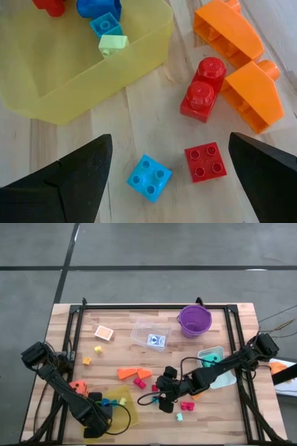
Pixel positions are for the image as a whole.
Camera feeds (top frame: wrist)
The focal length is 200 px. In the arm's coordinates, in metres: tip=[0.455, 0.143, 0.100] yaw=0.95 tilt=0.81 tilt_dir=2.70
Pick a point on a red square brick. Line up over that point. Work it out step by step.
Red square brick: at (205, 162)
Spot straight below the gripper: (185, 172)
Error right in the image ≈ 0.020 m
Error up in the image ≈ 0.005 m
Image right, in the arm's axes = (cos(yaw), sin(yaw)) = (cos(0.95), sin(0.95)) = (0.582, 0.813)
Image up, in the arm's axes = (-sin(yaw), cos(yaw)) = (-0.813, 0.582)
Move = error right * image right + error up * image up = 0.020 * (0.582, 0.813) + 0.005 * (-0.813, 0.582) = (0.008, 0.019) m
Target = tip + move = (0.455, 0.143) + (0.008, 0.019) = (0.463, 0.162) m
Distance to move = sqrt(0.008^2 + 0.019^2) = 0.021 m
Lined up before moving (within 0.02 m)? 0.021 >= 0.02, so no
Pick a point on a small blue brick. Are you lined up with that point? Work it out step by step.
Small blue brick: at (149, 177)
Spot straight below the gripper: (185, 172)
Error right in the image ≈ -0.032 m
Error up in the image ≈ -0.008 m
Image right, in the arm's axes = (cos(yaw), sin(yaw)) = (cos(0.95), sin(0.95)) = (0.582, 0.813)
Image up, in the arm's axes = (-sin(yaw), cos(yaw)) = (-0.813, 0.582)
Move = error right * image right + error up * image up = -0.032 * (0.582, 0.813) + (-0.008) * (-0.813, 0.582) = (-0.012, -0.031) m
Target = tip + move = (0.455, 0.143) + (-0.012, -0.031) = (0.443, 0.112) m
Distance to move = sqrt((-0.012)^2 + (-0.031)^2) = 0.033 m
Lined up (within 0.02 m)? 0.033 >= 0.02, so no
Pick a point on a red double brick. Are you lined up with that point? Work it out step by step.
Red double brick: at (202, 90)
Spot straight below the gripper: (185, 172)
Error right in the image ≈ 0.021 m
Error up in the image ≈ 0.072 m
Image right, in the arm's axes = (cos(yaw), sin(yaw)) = (cos(0.95), sin(0.95)) = (0.582, 0.813)
Image up, in the arm's axes = (-sin(yaw), cos(yaw)) = (-0.813, 0.582)
Move = error right * image right + error up * image up = 0.021 * (0.582, 0.813) + 0.072 * (-0.813, 0.582) = (-0.046, 0.059) m
Target = tip + move = (0.455, 0.143) + (-0.046, 0.059) = (0.409, 0.202) m
Distance to move = sqrt((-0.046)^2 + 0.059^2) = 0.075 m
Lined up (within 0.02 m)? 0.075 >= 0.02, so no
